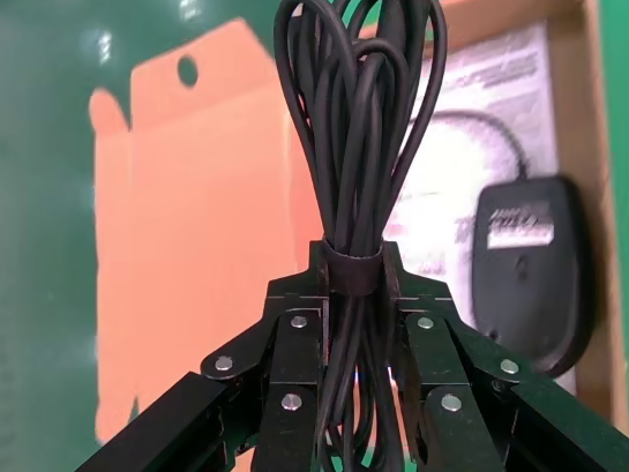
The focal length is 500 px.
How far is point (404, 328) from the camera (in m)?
0.121
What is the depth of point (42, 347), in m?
0.635
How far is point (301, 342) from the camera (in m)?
0.114
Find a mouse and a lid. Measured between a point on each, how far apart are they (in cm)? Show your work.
Mouse: pixel (529, 278), depth ≈ 26.0 cm
Lid: pixel (181, 220), depth ≈ 42.9 cm
Offset in the image plane ≈ 23.2 cm
Depth offset = 42.9 - 26.0 = 16.9 cm
Total distance = √(offset in the image plane² + depth offset²) = √(23.2² + 16.9²) = 28.7 cm
